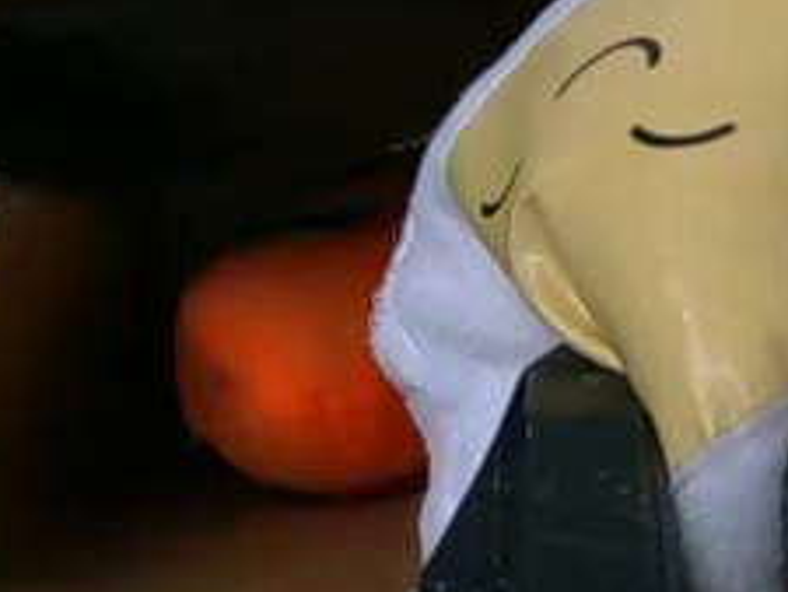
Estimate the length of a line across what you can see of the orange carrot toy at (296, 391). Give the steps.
Real size ≈ 4.4 cm
Endpoints: (278, 238), (309, 492)
Size in the image = √((309 − 278)² + (492 − 238)²) = 256 px
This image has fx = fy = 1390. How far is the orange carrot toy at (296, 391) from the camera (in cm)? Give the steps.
Distance = focal length × real size / size in the image = 1390 × 4.4 / 256 = 23.9 cm
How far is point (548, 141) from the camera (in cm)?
9.2
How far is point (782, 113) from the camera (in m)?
0.084
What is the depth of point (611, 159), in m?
0.085
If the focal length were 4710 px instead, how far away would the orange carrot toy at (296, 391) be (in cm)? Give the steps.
Distance = focal length × real size / size in the image = 4710 × 4.4 / 256 = 81.0 cm
